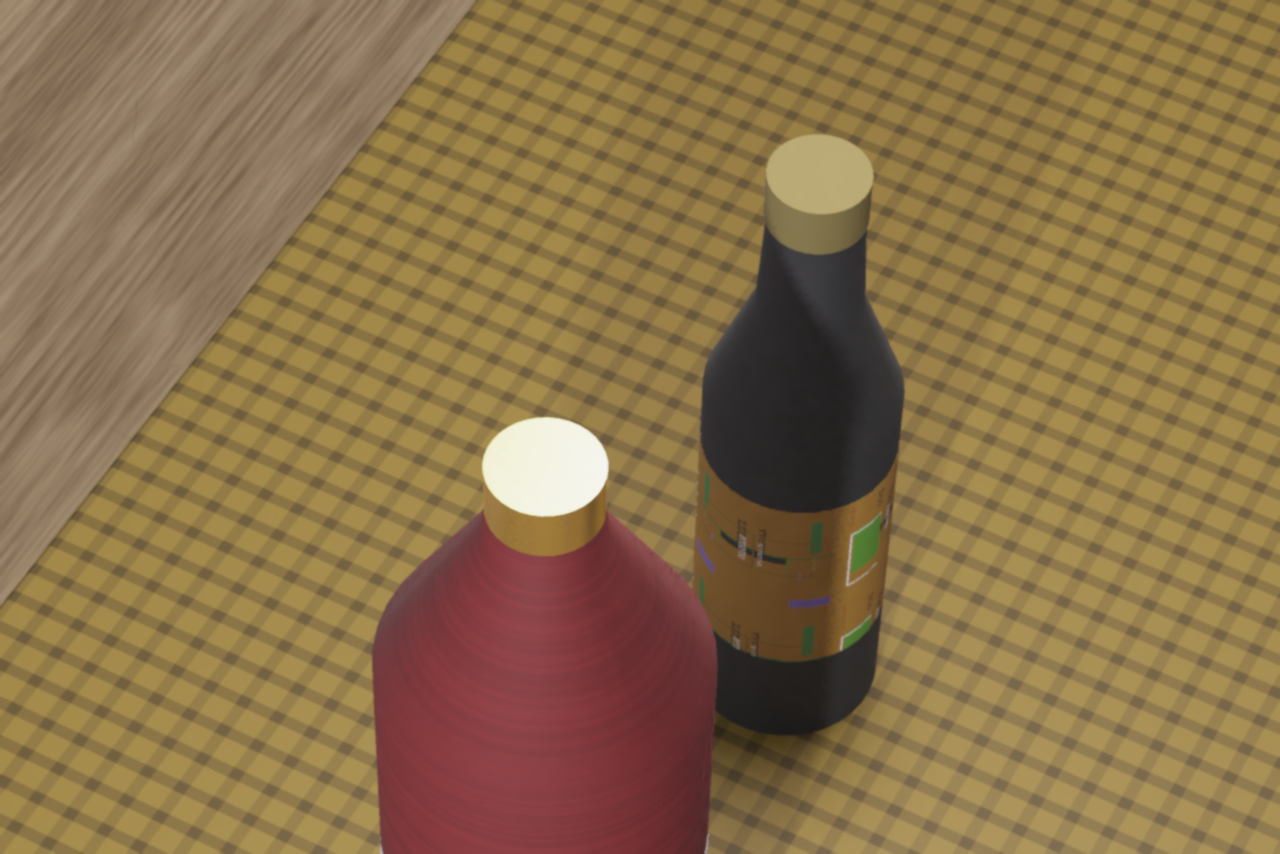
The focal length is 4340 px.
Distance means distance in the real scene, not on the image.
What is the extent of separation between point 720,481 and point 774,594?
1.80 inches

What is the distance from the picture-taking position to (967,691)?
4.544ft

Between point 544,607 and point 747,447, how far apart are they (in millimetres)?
223

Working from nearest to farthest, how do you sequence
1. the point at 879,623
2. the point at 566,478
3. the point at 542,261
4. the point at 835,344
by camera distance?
the point at 566,478 → the point at 835,344 → the point at 879,623 → the point at 542,261

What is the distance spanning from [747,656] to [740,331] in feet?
0.427

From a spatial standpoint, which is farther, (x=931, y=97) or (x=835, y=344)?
(x=931, y=97)

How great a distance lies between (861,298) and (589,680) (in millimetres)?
218

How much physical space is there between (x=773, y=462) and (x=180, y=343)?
3.830 ft

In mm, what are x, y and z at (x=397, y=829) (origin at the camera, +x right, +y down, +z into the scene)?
(-63, 104, 1124)

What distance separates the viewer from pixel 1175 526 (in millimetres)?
1428

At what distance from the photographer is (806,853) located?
1.345 metres

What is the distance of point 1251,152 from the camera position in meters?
1.534

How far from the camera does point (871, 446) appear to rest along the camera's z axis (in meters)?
1.270

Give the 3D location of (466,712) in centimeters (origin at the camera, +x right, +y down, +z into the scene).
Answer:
(-4.3, 7.1, 107.1)

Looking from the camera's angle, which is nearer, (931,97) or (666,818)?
(666,818)

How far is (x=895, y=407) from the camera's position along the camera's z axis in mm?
1275

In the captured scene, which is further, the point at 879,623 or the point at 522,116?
the point at 522,116

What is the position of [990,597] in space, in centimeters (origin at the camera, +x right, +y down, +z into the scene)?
(11.4, 5.5, 140.9)

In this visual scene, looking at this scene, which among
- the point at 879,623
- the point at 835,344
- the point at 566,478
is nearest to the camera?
the point at 566,478

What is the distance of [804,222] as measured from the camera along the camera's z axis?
47.49 inches

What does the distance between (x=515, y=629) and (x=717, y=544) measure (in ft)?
0.860

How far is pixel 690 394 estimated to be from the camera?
4.789ft

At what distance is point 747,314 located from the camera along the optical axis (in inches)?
49.49
